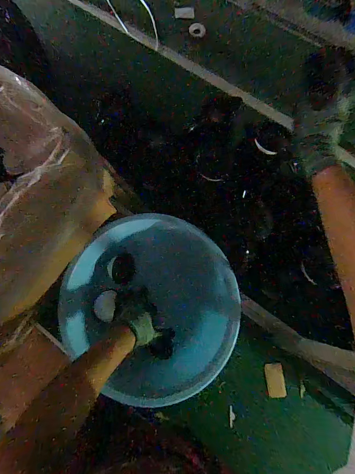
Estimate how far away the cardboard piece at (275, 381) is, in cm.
63.4
